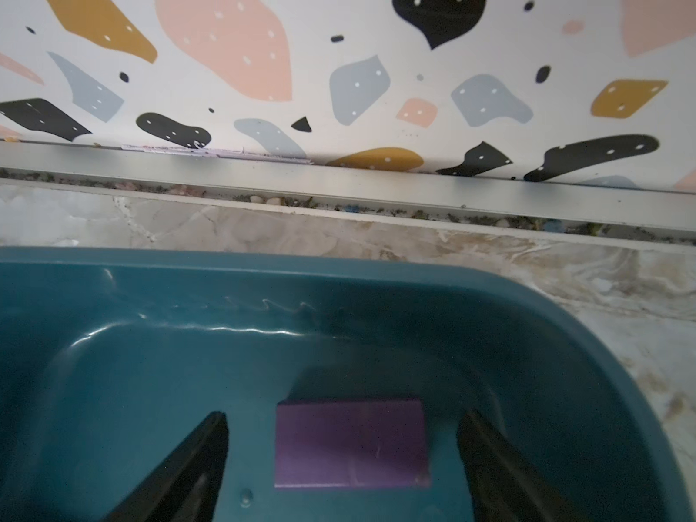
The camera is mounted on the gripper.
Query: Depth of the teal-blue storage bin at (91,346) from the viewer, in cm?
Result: 14.9cm.
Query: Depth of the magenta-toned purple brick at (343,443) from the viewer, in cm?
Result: 11.8cm.
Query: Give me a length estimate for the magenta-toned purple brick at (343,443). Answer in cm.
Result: 6.1cm.
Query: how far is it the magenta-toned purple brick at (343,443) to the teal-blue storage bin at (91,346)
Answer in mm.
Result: 135mm.
